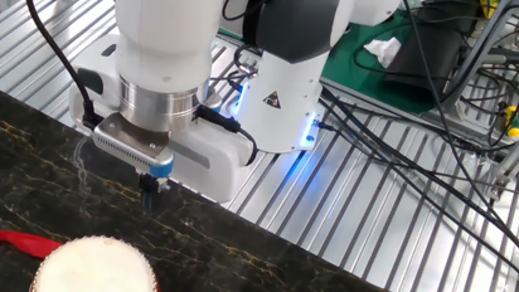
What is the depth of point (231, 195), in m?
0.57
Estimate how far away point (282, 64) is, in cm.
98.6
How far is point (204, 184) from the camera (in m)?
0.57
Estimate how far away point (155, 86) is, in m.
0.48
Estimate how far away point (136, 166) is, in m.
0.63
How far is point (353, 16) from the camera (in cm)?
87.5
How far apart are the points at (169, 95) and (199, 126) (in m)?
0.06
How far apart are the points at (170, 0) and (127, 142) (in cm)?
19.9
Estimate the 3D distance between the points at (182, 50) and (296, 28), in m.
0.10
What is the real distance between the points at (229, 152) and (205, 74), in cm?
7.6
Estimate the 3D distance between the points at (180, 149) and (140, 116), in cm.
6.2
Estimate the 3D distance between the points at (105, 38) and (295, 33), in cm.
19.2
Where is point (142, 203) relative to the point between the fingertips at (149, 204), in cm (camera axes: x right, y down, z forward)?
-0.7, -0.1, -1.3
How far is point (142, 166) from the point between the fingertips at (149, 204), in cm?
6.3
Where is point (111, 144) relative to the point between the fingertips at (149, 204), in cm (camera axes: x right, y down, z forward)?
-3.6, -6.2, -7.4
